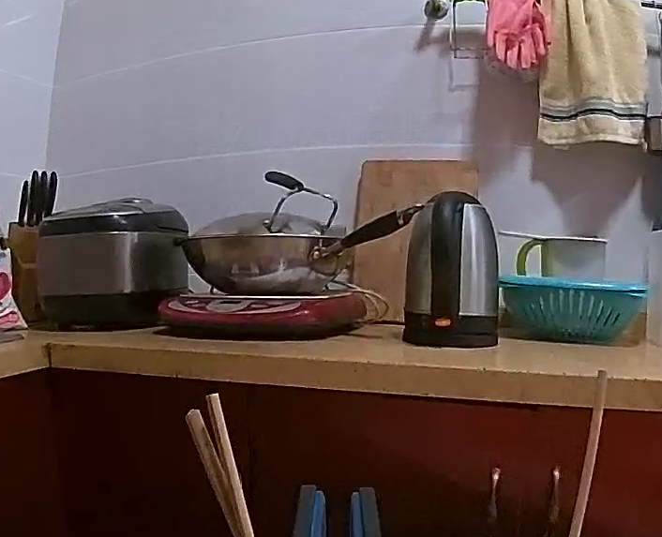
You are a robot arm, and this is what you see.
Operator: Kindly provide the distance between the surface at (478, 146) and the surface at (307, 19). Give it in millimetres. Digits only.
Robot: 519
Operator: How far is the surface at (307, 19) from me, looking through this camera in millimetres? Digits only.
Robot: 1316
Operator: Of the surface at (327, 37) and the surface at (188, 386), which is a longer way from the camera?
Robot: surface at (327, 37)
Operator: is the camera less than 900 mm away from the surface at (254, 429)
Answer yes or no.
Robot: Yes.
